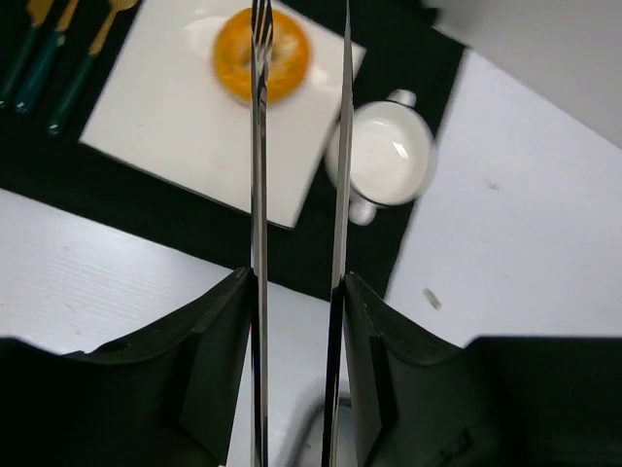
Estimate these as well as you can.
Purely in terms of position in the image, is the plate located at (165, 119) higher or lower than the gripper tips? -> higher
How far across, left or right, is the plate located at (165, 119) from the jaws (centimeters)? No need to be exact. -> 13 cm left
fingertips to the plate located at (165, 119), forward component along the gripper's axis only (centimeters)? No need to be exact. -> 23 cm
